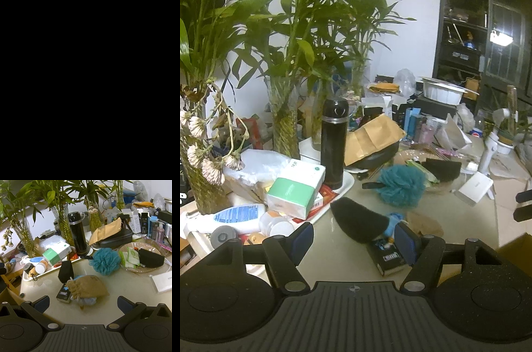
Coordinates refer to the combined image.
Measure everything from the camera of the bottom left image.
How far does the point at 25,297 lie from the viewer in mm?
419

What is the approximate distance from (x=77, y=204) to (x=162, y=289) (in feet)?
3.687

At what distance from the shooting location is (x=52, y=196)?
0.390 meters

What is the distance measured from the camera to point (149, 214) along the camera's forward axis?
0.607 meters

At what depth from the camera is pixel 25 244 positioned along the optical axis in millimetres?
567

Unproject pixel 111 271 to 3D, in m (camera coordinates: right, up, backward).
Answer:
(0.098, -0.019, -0.395)

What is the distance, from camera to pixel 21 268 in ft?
2.605

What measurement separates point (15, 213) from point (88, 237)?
20.57 inches

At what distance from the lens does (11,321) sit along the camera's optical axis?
0.048 m

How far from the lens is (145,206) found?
25.44 inches

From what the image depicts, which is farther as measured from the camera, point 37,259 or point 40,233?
point 40,233

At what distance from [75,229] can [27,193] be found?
321 mm

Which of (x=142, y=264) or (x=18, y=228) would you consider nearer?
(x=142, y=264)

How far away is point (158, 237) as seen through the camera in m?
0.510

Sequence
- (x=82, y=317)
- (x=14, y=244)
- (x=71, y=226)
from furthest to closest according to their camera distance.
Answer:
(x=14, y=244)
(x=71, y=226)
(x=82, y=317)

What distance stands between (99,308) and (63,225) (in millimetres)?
501

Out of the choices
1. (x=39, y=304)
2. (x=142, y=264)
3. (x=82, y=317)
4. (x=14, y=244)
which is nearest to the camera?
(x=39, y=304)

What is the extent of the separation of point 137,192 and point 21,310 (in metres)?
1.492

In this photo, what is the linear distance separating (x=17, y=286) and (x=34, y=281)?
541 millimetres

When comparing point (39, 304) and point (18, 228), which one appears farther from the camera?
point (18, 228)

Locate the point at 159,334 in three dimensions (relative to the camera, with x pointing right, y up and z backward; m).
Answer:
(0.043, -0.038, -0.038)

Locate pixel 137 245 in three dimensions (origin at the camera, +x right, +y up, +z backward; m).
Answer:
(0.288, 0.120, -0.528)

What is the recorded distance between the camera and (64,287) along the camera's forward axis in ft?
1.278
